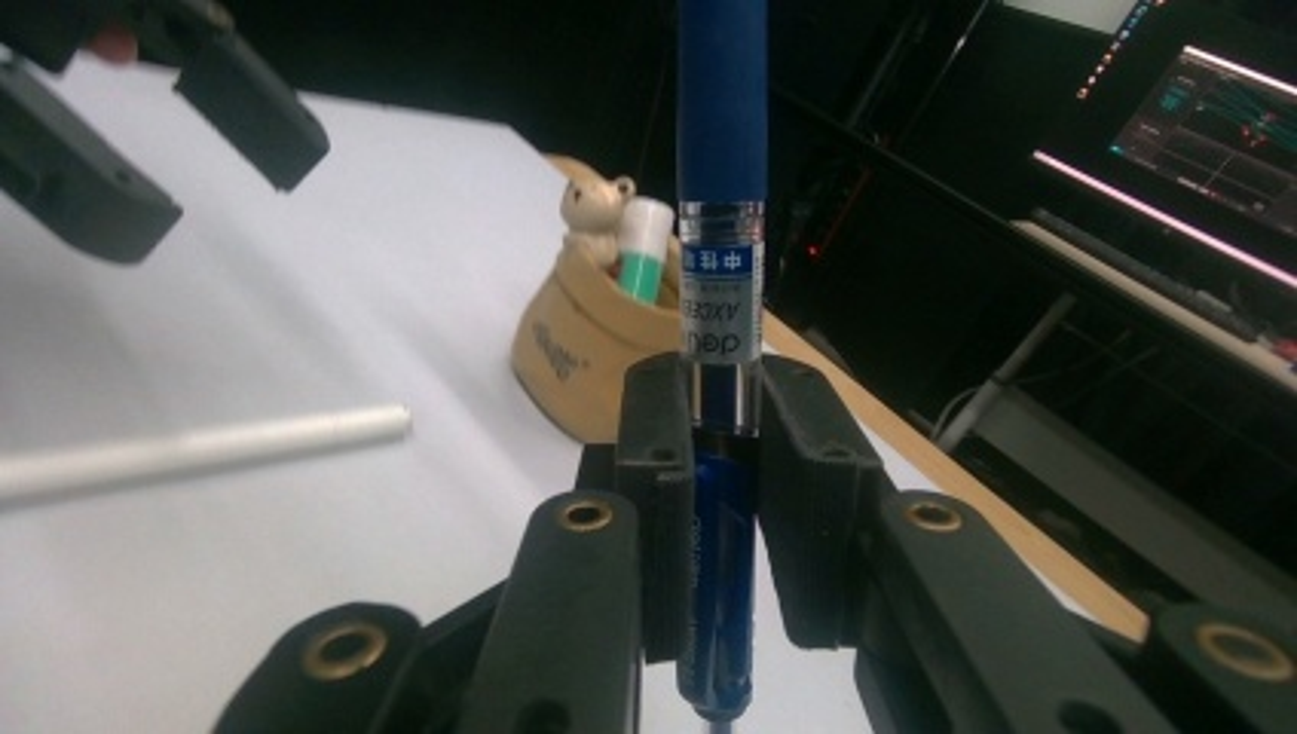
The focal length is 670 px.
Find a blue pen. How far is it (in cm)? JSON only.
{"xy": [726, 44], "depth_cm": 8.3}
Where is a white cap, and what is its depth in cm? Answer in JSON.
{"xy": [646, 218], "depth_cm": 29.8}
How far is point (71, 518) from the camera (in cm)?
18.3
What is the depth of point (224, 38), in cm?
18.6
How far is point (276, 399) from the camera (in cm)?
24.9
